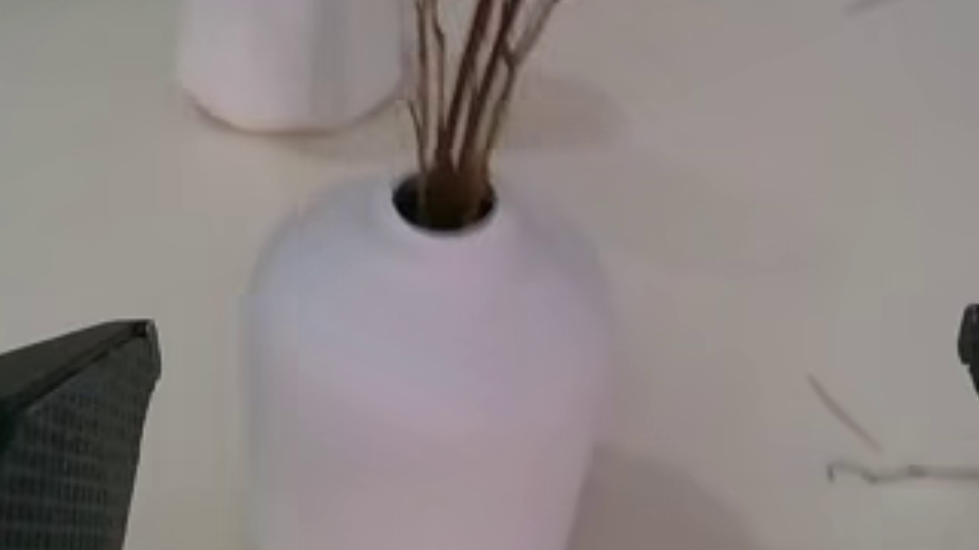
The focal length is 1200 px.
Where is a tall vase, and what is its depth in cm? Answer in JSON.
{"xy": [427, 366], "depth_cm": 21.4}
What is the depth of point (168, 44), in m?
0.424
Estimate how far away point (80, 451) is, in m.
0.086
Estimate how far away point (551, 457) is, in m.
0.223
